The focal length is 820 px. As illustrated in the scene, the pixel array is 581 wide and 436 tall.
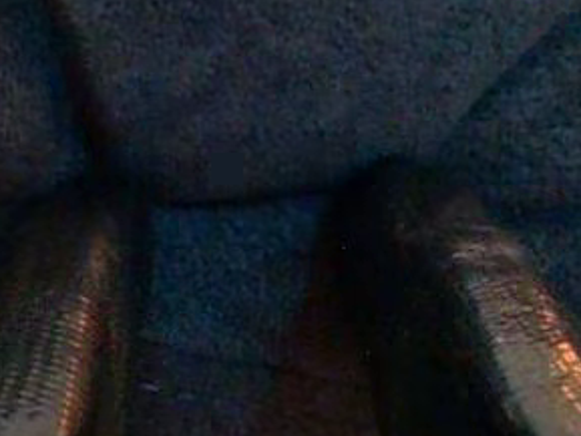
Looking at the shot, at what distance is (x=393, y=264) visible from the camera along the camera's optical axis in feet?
0.272

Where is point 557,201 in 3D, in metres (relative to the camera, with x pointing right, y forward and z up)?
(0.033, 0.105, 0.002)

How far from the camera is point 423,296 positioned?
0.245ft

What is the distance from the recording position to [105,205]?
0.085 metres

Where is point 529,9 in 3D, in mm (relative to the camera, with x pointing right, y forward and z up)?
(27, 93, 24)

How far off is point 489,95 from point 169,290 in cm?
4.5

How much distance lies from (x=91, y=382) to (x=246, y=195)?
4.0cm

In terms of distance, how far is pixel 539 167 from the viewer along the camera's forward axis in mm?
102

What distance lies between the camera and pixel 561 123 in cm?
10.1

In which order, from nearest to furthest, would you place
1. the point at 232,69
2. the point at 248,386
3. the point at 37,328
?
1. the point at 37,328
2. the point at 232,69
3. the point at 248,386

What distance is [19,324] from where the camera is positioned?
66 mm

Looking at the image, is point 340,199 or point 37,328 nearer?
point 37,328

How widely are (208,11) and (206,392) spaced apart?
5.1cm

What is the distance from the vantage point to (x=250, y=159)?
0.095 metres

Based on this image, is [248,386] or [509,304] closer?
[509,304]

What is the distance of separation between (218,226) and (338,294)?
1.8 centimetres

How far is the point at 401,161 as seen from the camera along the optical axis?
0.322ft

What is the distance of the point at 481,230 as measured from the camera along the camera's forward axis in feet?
0.262

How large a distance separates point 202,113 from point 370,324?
0.030m

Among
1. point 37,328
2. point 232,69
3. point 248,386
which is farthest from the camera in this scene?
point 248,386

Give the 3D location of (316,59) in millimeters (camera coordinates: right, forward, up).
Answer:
(3, 89, 18)

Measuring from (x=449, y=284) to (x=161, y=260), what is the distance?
0.132ft
